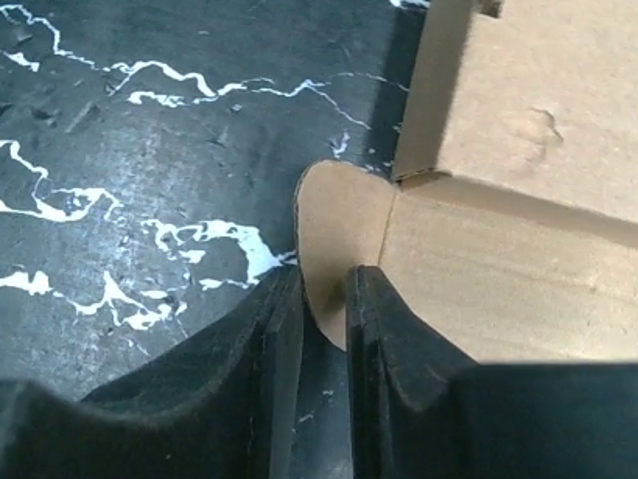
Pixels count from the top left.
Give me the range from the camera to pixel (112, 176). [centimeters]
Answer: Its depth is about 16.2 cm.
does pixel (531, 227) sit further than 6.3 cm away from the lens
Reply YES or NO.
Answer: YES
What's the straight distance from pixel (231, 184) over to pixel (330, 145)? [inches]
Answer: 1.1 in or so.
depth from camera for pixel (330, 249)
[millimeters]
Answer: It's roughly 162 mm from the lens.
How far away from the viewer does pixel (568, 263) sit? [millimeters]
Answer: Roughly 152 mm from the viewpoint.
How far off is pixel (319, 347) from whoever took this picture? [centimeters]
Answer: Around 16.6 cm.
